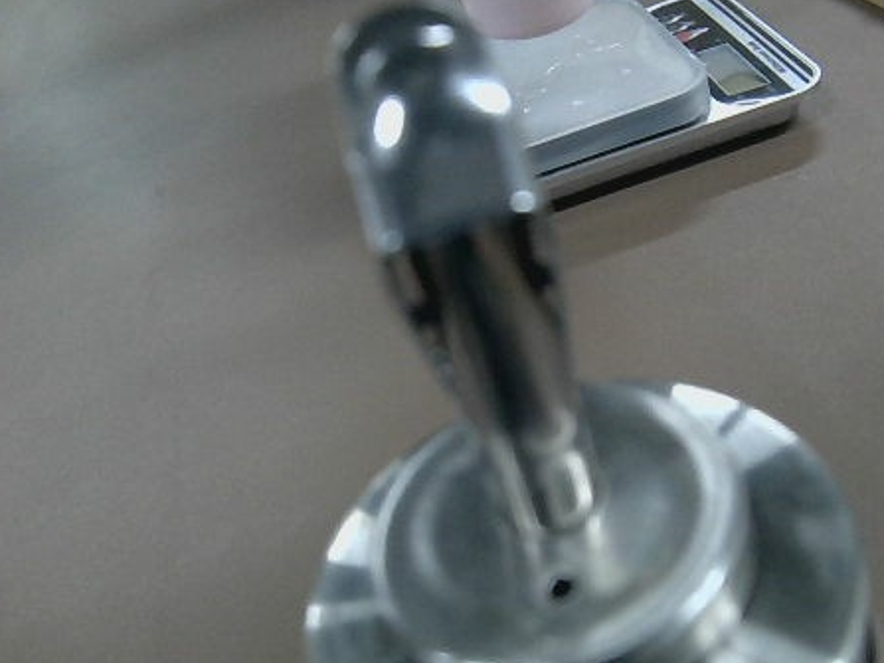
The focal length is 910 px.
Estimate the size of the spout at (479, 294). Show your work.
Real span ≈ 7.1 cm
Endpoints: (389, 9), (555, 532)
Span in the image = √((555 - 389)² + (532 - 9)²) = 549 px
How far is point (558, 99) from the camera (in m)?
0.429
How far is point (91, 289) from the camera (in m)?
0.498
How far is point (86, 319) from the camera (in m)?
0.477
